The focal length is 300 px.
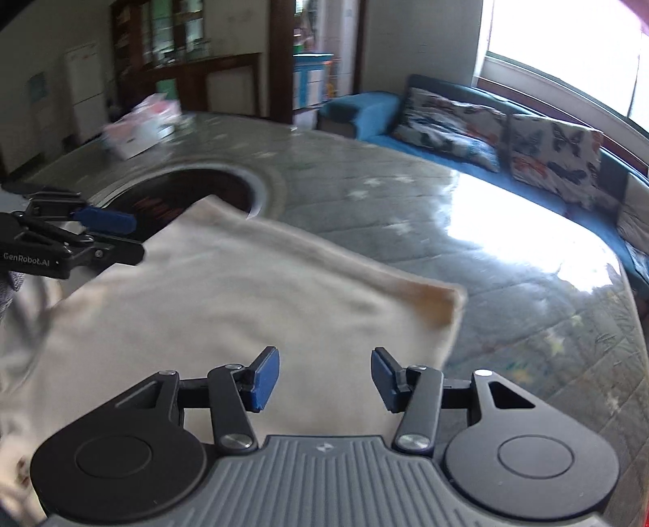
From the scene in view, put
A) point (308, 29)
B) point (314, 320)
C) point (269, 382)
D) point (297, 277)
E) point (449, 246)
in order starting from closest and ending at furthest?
point (269, 382)
point (314, 320)
point (297, 277)
point (449, 246)
point (308, 29)

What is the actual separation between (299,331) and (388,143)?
1.421 m

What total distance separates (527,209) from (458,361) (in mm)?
315

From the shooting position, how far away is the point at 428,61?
57.16 inches

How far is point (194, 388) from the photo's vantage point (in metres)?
0.084

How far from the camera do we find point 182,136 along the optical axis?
50.8cm

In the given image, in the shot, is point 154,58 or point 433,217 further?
point 154,58

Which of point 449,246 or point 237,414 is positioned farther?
point 449,246

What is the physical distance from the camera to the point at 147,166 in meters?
0.409

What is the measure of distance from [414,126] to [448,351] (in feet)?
5.110

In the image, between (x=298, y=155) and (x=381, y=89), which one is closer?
(x=298, y=155)

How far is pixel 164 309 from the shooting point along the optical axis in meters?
0.203

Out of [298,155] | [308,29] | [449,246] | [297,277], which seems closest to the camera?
[297,277]

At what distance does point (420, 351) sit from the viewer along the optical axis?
0.637 feet

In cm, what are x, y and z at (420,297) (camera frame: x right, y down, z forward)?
(7.3, 1.1, 22.2)

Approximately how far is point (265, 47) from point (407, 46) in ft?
3.867

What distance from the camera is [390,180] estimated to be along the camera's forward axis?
376 millimetres

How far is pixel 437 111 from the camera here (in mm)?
1432

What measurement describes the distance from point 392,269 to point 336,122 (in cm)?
119.2

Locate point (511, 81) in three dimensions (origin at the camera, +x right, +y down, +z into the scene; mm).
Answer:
(1466, -1585, 1621)

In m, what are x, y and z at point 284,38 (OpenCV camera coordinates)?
(-0.331, -2.007, 1.849)

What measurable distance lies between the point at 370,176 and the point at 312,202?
109 mm

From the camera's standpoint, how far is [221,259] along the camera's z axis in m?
0.247
